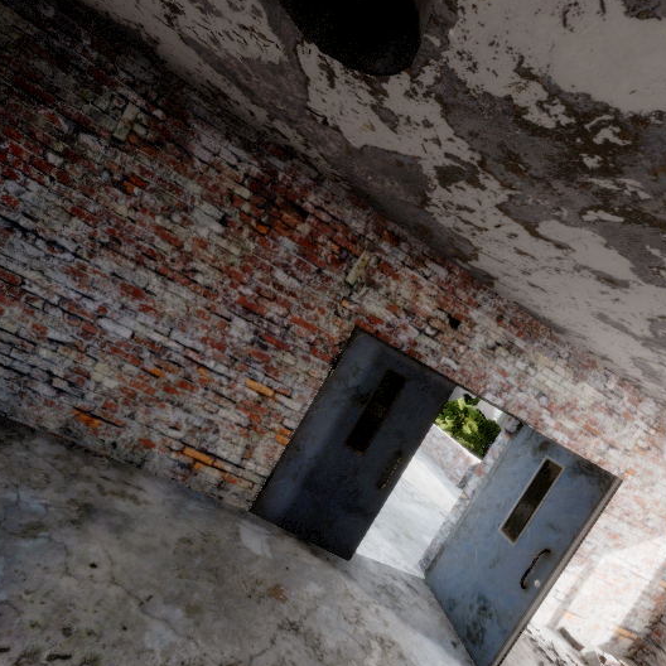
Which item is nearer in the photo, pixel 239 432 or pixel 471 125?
pixel 471 125

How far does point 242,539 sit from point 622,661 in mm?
5583

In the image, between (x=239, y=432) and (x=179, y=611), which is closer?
(x=179, y=611)

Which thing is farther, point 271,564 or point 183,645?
point 271,564

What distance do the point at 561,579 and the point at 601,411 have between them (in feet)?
7.52

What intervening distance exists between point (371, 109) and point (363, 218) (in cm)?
163

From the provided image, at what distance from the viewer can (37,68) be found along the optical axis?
3.02 metres

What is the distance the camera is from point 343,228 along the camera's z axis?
3.78 metres

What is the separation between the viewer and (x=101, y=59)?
3.11 meters

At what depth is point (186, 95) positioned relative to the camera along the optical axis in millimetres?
3291

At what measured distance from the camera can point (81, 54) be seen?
3075mm

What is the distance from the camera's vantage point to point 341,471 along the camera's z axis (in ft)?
13.4

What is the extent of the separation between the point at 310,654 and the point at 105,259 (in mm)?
3441

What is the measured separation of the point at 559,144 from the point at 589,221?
0.59 metres

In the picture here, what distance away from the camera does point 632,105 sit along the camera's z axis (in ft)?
4.43

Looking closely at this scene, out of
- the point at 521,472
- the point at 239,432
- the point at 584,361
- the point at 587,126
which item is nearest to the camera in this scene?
the point at 587,126

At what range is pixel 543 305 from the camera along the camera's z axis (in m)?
3.85

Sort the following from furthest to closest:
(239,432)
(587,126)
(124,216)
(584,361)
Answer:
(584,361) > (239,432) > (124,216) > (587,126)

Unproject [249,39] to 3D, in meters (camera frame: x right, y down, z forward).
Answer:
(-0.45, -1.55, 2.18)

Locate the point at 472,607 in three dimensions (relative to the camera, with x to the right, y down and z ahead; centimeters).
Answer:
(139, 277, 403)

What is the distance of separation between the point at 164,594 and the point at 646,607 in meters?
6.67

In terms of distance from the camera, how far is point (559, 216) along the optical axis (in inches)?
87.0

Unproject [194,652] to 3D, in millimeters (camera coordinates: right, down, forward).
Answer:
(-833, 1922, 2319)
